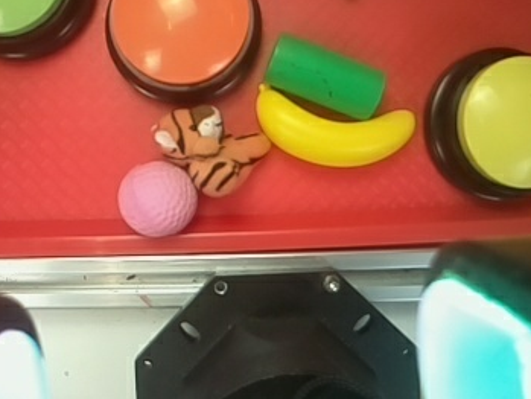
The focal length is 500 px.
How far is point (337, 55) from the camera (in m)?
0.272
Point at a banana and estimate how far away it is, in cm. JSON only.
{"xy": [335, 136], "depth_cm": 26.9}
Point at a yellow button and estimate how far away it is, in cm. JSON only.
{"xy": [518, 122], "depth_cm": 25.9}
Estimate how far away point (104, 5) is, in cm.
29.4
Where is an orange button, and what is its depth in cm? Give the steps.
Position in the image: (181, 20)
Edge pixels: (107, 23), (257, 23)
Span in pixels = 257 - 107 = 150 px
True span: about 7.9 cm
Depth = focal length * true span / span in pixels = 500 * 7.9 / 150 = 26.3 cm
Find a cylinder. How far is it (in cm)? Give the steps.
Position in the image: (324, 73)
Edge pixels: (272, 58), (381, 100)
Span in pixels = sqrt((381 - 272)^2 + (100 - 58)^2) = 117 px
True span: about 6.3 cm
Depth = focal length * true span / span in pixels = 500 * 6.3 / 117 = 26.9 cm
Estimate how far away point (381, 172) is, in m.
0.292
